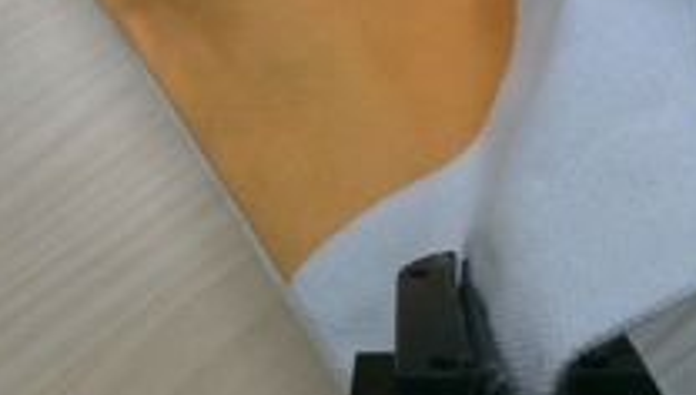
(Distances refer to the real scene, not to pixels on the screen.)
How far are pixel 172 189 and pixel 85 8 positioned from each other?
3.77 inches

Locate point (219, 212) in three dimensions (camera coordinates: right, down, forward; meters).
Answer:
(-0.032, 0.004, 0.187)

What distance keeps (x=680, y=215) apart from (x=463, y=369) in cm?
4.0

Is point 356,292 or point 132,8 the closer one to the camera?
point 356,292

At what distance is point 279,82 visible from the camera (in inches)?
7.66

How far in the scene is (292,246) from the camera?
16.7 centimetres

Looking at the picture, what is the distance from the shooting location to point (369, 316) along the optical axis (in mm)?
146

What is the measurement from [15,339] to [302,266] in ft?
0.242

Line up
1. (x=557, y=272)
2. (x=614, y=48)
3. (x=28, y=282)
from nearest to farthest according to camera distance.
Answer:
(x=557, y=272), (x=614, y=48), (x=28, y=282)

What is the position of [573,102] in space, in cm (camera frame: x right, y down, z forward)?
(4.0, -1.7, 12.8)

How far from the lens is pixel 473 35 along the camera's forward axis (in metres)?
0.186

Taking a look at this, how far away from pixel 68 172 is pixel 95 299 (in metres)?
0.046

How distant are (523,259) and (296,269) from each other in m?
0.075

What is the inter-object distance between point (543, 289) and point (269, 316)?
0.284 feet

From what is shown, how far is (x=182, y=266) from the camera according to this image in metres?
0.179

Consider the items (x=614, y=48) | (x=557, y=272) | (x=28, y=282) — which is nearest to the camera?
(x=557, y=272)

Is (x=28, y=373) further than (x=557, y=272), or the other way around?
(x=28, y=373)

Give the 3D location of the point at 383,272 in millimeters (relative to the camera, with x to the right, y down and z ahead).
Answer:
(8, 16, 154)

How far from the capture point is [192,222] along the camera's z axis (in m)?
0.187

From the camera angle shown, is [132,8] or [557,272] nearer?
[557,272]

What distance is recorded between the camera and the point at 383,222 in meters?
0.163

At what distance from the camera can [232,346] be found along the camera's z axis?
162 mm

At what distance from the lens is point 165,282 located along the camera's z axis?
17.8cm
